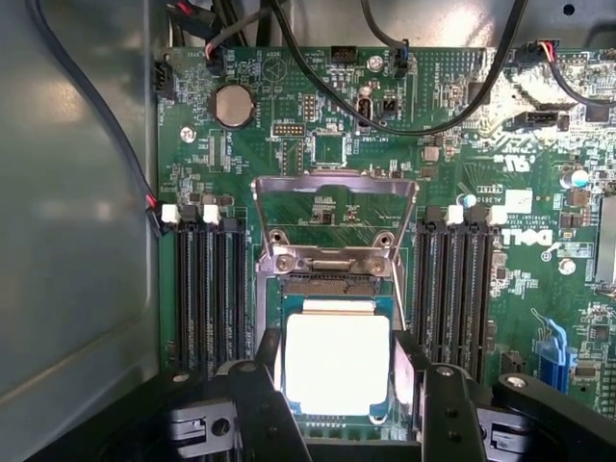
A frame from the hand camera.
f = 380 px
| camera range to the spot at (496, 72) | 17.4 cm |
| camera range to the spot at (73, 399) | 14.1 cm |
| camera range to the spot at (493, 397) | 9.9 cm |
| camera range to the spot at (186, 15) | 16.0 cm |
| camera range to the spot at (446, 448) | 7.1 cm |
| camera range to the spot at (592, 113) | 18.7 cm |
